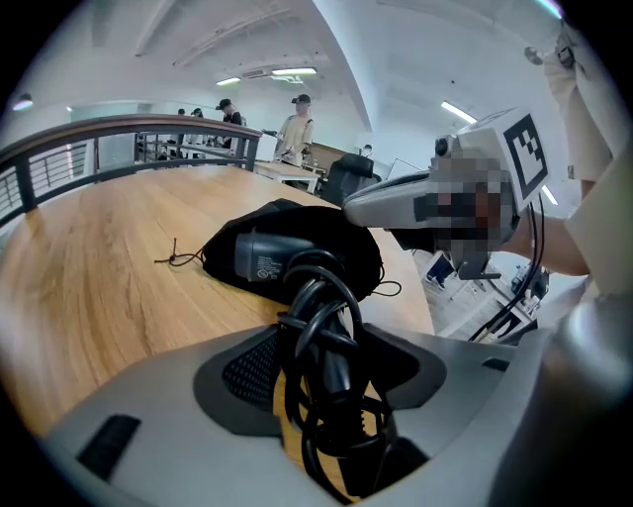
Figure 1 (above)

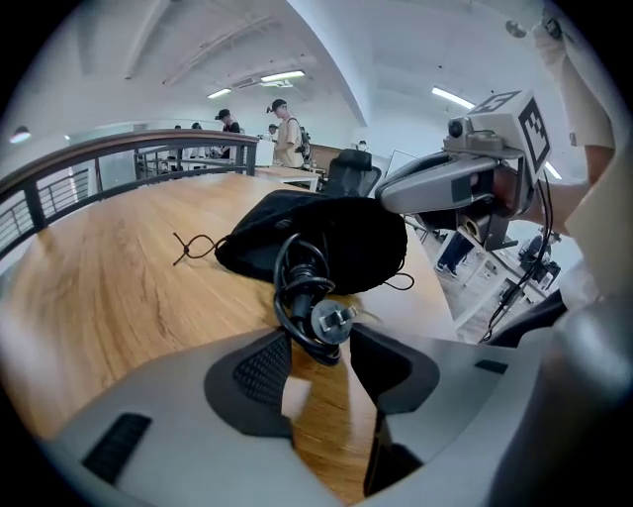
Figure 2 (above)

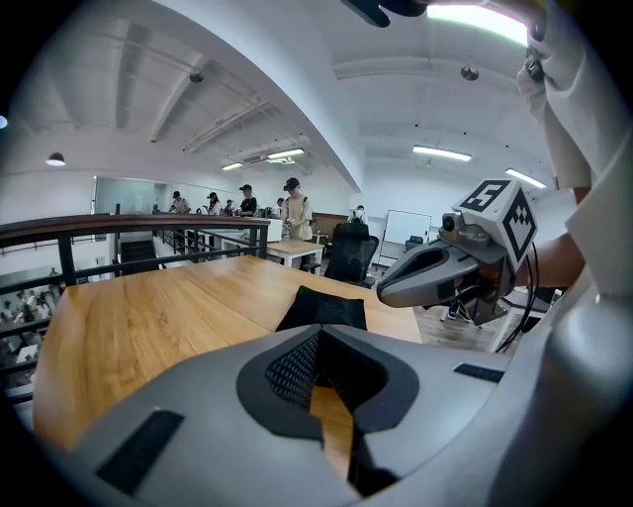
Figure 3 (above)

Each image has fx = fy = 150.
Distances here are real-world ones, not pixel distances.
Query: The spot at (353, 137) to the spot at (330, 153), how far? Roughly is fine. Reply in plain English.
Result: The straight-line distance between the spot at (353, 137) and the spot at (330, 153) is 47 inches.
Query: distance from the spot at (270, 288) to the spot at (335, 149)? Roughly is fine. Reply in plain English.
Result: The 3D distance between the spot at (270, 288) and the spot at (335, 149) comes to 89 inches.
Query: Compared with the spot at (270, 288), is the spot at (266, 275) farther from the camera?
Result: yes
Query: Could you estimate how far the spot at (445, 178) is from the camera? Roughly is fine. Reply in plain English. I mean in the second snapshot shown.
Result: The spot at (445, 178) appears at a camera distance of 3 inches.
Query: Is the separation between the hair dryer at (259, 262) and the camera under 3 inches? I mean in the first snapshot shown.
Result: no
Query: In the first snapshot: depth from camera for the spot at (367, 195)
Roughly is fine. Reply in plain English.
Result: Measured from the camera, the spot at (367, 195) is 5 inches away.
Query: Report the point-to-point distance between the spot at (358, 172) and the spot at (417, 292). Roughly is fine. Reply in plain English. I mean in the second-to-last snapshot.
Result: In the real scene, the spot at (358, 172) and the spot at (417, 292) are separated by 55 inches, point to point.
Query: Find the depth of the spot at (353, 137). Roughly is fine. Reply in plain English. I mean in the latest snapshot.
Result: The camera is separated from the spot at (353, 137) by 103 inches.
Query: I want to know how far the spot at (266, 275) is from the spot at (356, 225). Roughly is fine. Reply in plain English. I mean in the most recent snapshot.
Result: Measured point to point, the spot at (266, 275) and the spot at (356, 225) are 45 inches apart.
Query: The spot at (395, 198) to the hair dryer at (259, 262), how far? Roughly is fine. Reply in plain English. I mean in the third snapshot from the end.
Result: The hair dryer at (259, 262) lies at a distance from the spot at (395, 198) of about 5 inches.
